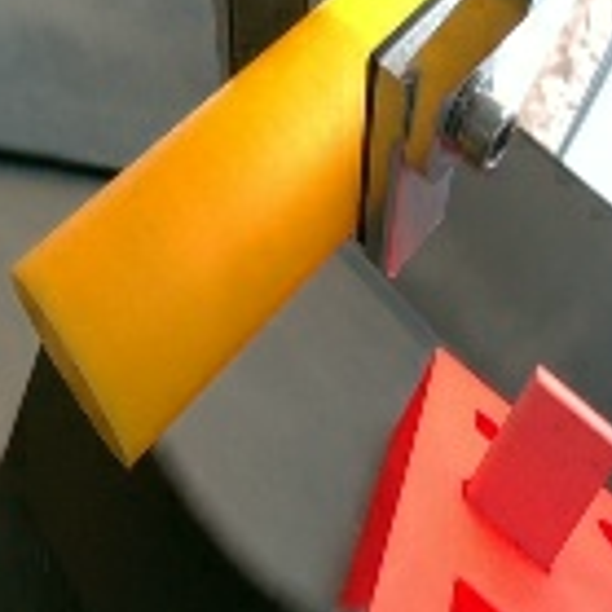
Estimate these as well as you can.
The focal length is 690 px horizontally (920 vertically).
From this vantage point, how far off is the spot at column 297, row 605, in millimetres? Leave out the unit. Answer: 167
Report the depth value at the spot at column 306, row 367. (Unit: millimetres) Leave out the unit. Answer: 417
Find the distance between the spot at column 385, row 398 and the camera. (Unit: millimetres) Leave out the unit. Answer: 450
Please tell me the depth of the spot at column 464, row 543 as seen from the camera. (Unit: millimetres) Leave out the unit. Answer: 266
